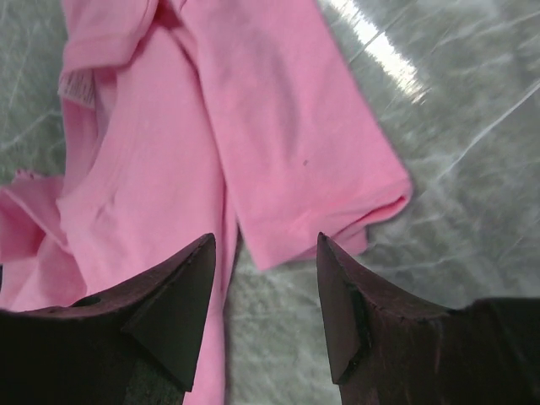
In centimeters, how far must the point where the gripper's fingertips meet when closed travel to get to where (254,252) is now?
5.5

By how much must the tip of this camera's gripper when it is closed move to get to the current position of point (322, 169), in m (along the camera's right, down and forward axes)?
(0.032, -0.037, 0.043)

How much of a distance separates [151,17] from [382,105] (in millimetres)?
155

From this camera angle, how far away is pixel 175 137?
0.222 meters

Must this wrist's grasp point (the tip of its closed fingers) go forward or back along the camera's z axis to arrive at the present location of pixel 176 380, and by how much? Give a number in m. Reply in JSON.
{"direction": "back", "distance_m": 0.056}

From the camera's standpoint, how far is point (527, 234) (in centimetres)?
16.0

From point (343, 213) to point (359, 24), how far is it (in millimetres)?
103

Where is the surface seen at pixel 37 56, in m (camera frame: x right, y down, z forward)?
(-0.220, -0.133, 0.302)

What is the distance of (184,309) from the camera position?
0.100 m

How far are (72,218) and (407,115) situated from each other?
24.6cm

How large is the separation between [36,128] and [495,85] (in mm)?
377

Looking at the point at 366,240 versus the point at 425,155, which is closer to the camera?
the point at 425,155

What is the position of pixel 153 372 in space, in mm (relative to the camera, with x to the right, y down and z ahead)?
(-29, 40, 76)

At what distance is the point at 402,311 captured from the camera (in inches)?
2.59

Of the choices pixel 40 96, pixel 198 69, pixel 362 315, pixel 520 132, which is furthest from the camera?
pixel 40 96

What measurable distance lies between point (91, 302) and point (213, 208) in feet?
0.492

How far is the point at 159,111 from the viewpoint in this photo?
0.223 meters

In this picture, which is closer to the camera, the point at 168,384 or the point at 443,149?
the point at 168,384

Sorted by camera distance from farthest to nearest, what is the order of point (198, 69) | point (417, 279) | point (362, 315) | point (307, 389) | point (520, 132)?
point (307, 389), point (198, 69), point (417, 279), point (520, 132), point (362, 315)

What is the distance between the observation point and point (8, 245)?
274 mm

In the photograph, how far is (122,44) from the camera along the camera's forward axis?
21.8 cm

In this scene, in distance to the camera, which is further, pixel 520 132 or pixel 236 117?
pixel 236 117

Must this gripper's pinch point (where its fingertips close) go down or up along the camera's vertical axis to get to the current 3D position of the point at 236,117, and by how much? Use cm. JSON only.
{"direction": "up", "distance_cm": 6.7}

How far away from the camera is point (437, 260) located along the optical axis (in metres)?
0.180

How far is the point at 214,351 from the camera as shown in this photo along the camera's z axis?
10.09 inches

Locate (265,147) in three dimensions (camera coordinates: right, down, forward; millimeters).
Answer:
(-7, -31, 194)

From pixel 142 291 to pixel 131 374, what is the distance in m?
0.021
